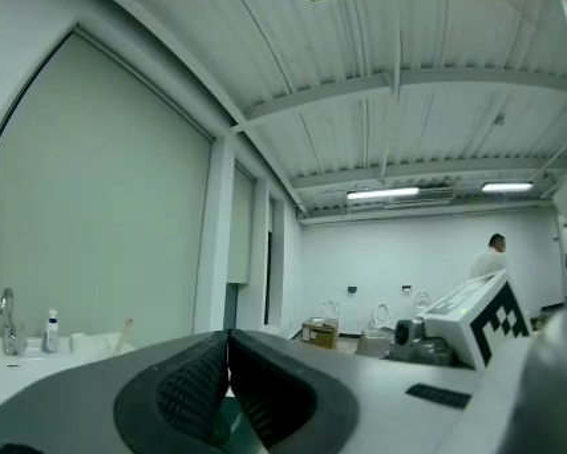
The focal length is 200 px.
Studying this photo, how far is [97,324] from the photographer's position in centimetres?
63.2

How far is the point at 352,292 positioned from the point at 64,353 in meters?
4.186

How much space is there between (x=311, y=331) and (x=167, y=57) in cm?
317.6

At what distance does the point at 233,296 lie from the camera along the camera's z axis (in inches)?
86.08

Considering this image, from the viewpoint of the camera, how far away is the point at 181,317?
120.1 centimetres

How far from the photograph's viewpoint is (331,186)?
319.7cm

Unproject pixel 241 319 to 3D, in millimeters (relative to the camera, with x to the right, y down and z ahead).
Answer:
(-459, 1081, 2159)

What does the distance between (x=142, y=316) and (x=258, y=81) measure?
6.596 ft

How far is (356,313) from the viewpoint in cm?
374.2

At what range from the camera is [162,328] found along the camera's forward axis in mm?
1033

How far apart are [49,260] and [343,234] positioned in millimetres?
4353

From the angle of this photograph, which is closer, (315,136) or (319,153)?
(315,136)

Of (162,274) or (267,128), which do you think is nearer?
(162,274)

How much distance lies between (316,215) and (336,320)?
7.089ft

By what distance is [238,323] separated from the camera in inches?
84.52

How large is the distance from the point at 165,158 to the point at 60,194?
757mm

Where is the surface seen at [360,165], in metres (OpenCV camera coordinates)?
(1.140, -0.892, 2.938)

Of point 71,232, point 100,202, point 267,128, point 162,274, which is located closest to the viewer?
point 71,232

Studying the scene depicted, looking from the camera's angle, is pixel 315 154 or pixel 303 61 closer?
pixel 303 61

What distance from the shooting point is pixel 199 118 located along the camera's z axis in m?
1.504

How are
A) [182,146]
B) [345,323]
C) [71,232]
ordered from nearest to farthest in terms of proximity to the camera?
[71,232], [182,146], [345,323]

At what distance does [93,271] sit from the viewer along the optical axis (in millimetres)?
661

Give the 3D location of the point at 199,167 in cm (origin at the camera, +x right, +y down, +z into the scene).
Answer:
(-68.8, -51.7, 156.7)
